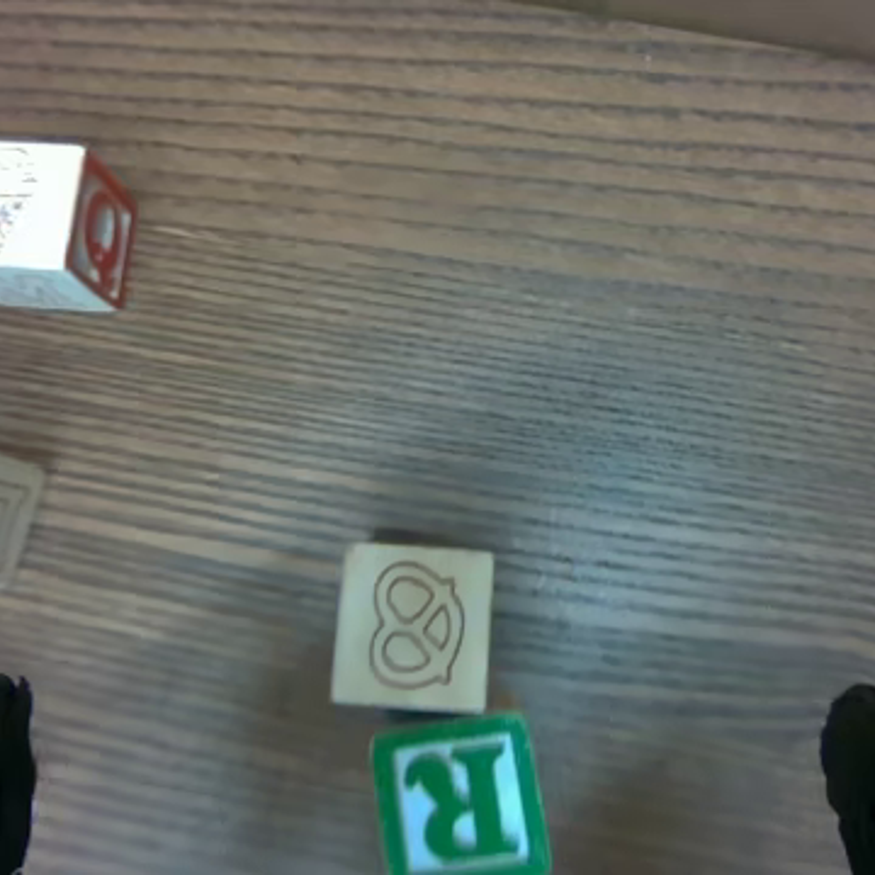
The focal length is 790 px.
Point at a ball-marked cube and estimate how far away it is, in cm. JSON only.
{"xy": [32, 227], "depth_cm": 16.7}
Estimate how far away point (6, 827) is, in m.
0.090
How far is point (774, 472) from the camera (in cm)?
18.5
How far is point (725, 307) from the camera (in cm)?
19.3
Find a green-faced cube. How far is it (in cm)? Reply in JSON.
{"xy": [460, 803], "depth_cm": 14.2}
